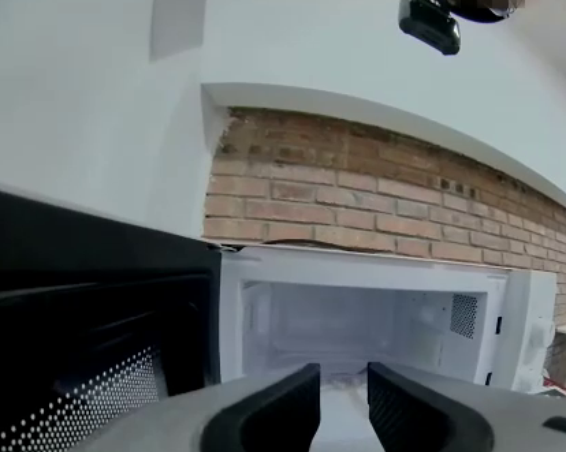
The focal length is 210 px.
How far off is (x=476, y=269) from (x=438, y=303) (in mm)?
119

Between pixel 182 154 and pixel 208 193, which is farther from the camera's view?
pixel 208 193

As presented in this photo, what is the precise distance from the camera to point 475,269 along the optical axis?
15.9cm

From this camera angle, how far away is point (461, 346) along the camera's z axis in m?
0.173

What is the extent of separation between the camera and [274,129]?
0.621m

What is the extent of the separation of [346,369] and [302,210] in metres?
0.402

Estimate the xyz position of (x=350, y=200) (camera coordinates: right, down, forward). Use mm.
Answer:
(187, -78, 565)

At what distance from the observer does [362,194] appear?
566 millimetres

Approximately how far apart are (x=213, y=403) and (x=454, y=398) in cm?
9.0

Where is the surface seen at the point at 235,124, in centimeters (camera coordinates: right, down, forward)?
(-15.0, -30.5, 63.1)

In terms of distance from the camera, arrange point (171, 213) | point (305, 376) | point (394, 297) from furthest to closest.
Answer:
point (171, 213)
point (394, 297)
point (305, 376)

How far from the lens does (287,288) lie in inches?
17.26

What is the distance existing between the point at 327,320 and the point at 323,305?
1.47 inches

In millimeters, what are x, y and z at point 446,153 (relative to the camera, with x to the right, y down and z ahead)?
(556, -289, 582)

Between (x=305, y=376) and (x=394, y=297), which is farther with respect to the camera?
(x=394, y=297)

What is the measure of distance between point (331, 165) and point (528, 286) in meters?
0.541

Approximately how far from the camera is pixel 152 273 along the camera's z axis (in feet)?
0.305

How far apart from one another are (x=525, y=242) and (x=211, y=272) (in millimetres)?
1110

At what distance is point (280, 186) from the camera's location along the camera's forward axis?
1.913 ft

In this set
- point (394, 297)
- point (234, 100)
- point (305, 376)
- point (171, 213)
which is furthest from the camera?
point (234, 100)

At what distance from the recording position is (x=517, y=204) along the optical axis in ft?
1.732

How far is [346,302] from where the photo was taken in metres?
0.430

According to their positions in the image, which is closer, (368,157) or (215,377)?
(215,377)
